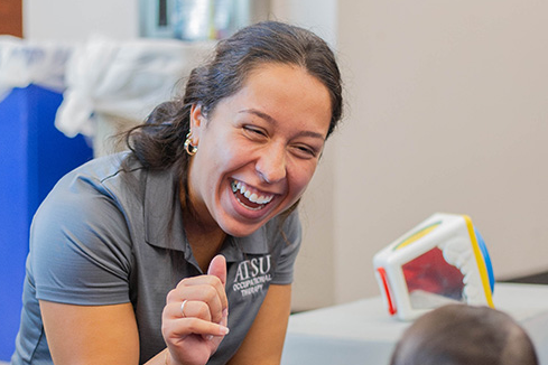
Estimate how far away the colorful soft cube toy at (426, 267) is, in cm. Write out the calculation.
Opposite edges: (374, 271), (492, 271)
Physical size ≈ 21.1 cm
Apparent size = 492 − 374 = 118 px
Focal length ≈ 1010 px
Distance from the camera = focal length × physical size / apparent size = 1010 × 21.1 / 118 = 180.6 cm
